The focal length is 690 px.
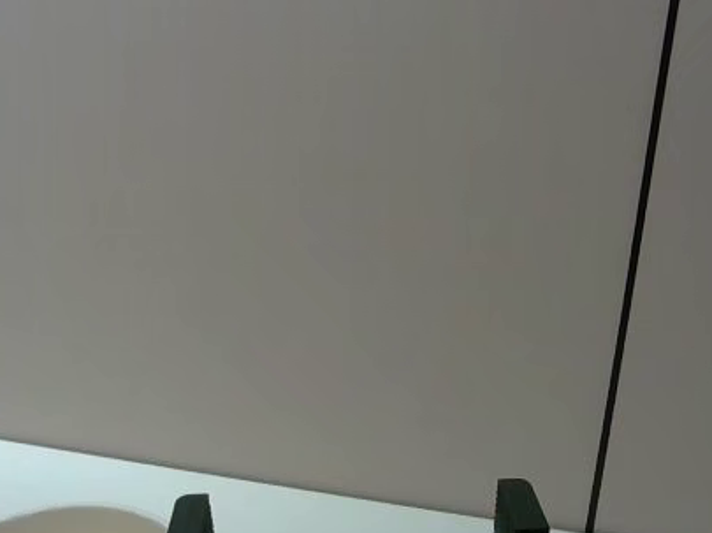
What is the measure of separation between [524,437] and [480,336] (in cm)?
6.7

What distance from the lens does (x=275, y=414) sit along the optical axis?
433 mm

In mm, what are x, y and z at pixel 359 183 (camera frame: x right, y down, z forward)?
(2, -44, 375)

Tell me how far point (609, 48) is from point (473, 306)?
14.4 centimetres

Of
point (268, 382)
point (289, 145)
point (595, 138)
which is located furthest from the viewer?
point (268, 382)

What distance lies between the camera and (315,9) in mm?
353

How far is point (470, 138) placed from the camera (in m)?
0.35

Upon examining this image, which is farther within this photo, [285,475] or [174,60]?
[285,475]

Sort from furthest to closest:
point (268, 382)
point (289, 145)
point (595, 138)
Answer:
point (268, 382)
point (289, 145)
point (595, 138)

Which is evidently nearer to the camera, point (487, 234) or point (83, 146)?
point (487, 234)

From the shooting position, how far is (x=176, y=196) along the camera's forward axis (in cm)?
40.3

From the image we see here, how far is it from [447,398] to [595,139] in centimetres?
16.3

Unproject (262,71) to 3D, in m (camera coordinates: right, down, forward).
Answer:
(-0.049, -0.102, 0.368)

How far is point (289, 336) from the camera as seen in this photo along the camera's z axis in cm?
41.4

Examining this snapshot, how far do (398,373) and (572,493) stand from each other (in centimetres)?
12.4

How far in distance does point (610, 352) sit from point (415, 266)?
0.11 m

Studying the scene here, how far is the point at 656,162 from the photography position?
1.106 ft

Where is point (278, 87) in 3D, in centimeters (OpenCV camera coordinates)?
(-4.1, -9.4, 36.9)

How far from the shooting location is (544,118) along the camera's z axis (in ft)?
1.13

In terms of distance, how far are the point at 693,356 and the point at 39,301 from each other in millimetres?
395

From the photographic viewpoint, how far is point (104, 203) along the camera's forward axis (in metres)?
0.41

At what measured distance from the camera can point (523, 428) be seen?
397 mm

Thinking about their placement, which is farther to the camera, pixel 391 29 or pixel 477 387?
pixel 477 387
